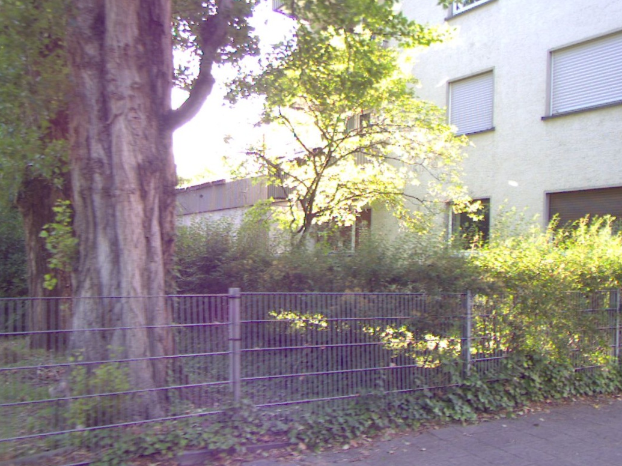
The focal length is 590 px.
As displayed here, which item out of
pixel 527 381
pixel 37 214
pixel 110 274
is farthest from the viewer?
pixel 37 214

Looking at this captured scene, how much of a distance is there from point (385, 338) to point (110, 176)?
2.93 meters

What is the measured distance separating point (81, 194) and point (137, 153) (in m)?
0.56

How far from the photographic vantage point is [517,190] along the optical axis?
13.3 metres

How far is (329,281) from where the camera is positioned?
585cm

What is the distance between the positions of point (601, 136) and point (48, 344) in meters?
10.5

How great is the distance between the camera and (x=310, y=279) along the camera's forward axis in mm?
6104

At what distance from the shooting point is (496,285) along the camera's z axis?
6.06 m

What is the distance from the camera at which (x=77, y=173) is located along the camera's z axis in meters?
4.61

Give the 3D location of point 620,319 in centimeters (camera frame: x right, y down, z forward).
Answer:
(348, 97, 731)

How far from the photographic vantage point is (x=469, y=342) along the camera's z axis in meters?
5.99

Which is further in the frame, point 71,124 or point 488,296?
point 488,296

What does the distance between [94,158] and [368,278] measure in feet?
9.13

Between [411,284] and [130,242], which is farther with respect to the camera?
[411,284]

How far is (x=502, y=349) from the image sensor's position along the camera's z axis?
6117 millimetres

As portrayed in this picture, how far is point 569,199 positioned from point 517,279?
701cm

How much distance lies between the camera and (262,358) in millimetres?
6878

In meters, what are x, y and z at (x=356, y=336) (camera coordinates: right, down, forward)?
(0.44, 1.00, 6.00)

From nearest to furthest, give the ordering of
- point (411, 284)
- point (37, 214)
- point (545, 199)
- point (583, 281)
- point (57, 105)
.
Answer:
1. point (57, 105)
2. point (411, 284)
3. point (583, 281)
4. point (37, 214)
5. point (545, 199)

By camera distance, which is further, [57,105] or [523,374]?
[523,374]

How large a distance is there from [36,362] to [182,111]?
3412 millimetres

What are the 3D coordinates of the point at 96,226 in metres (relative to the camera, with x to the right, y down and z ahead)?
(-1.73, -0.06, 4.59)

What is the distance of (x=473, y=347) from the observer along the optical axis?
21.6 ft
